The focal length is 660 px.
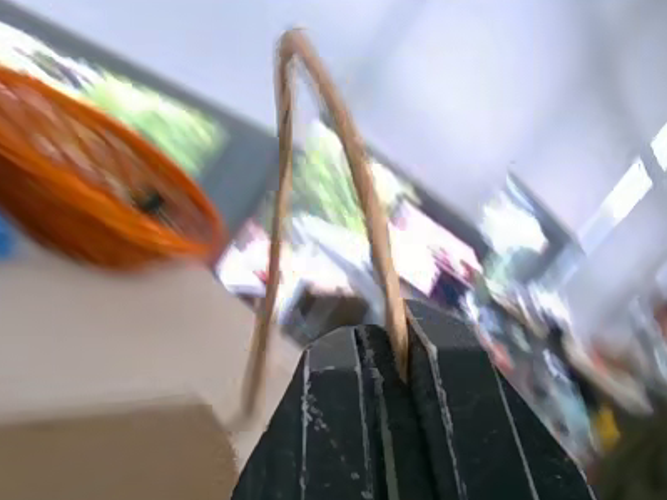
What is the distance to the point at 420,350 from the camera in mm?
75

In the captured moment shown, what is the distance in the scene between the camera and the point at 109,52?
934mm

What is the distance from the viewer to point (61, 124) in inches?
26.00

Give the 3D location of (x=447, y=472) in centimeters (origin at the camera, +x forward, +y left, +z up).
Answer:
(5.9, -1.0, -2.0)

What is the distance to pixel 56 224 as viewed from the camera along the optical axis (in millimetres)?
504

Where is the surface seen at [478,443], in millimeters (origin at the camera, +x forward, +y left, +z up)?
(62, -14, -18)

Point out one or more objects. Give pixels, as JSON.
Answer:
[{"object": "tan twisted-cord handle", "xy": [320, 181]}]

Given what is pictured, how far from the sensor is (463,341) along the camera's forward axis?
0.076m

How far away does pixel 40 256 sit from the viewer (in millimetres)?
514

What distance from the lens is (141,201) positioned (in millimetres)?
667

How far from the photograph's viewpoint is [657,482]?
0.844 m
